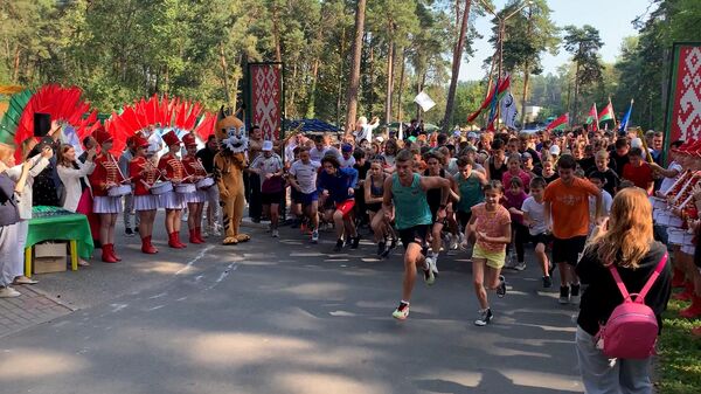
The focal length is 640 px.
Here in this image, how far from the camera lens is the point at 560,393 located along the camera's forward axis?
5.03 metres

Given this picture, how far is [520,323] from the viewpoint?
22.7 feet

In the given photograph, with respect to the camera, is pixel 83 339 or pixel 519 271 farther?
pixel 519 271

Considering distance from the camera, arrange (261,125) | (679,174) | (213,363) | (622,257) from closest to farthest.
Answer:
1. (622,257)
2. (213,363)
3. (679,174)
4. (261,125)

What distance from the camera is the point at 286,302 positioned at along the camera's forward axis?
298 inches

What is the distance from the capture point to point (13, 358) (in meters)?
5.58

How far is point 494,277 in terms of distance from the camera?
7094mm

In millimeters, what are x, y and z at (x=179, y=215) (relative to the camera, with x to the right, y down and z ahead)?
(-2858, 312, 10688)

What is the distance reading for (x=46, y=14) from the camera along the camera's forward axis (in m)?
57.1

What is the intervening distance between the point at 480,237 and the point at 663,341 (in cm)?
204

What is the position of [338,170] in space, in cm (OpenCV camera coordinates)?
(-22, -48, 1141)

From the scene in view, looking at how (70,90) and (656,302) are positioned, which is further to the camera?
(70,90)

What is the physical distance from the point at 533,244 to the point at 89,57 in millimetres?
39424

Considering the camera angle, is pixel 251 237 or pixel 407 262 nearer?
pixel 407 262

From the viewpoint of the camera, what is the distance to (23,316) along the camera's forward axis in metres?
6.79

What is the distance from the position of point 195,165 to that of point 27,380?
239 inches

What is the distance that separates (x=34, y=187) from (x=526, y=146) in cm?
902

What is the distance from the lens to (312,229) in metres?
12.1

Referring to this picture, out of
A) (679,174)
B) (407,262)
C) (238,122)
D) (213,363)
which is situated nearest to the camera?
(213,363)

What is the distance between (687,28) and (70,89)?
26720 mm

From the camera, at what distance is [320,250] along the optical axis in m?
10.9

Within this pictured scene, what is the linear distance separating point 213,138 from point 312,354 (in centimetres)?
710

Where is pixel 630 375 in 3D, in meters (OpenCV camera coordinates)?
(1.74, 1.11, 3.97)
